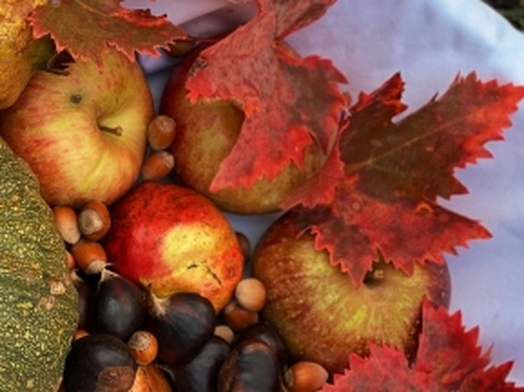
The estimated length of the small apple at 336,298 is 8.2 centimeters.
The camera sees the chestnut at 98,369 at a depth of 67.4 centimeters.
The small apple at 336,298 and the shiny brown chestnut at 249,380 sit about 5.4 centimeters from each other.
